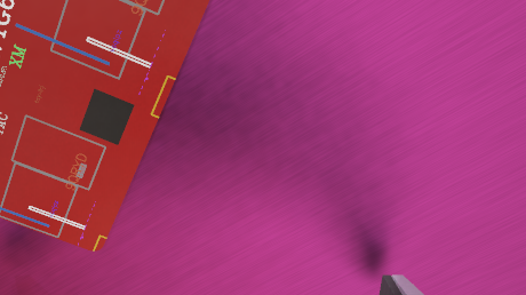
Relative to my fingers, the card near column 57, row 56 is on my left.
My fingers reach the spot at column 88, row 5 once I move 0.023 m left, 0.076 m up and 0.005 m forward.
Depth-wise, along the approach, the card near column 57, row 56 lies in front of the fingers by 0.006 m.
In my own camera frame, to point at the card near column 57, row 56 I have to go up.
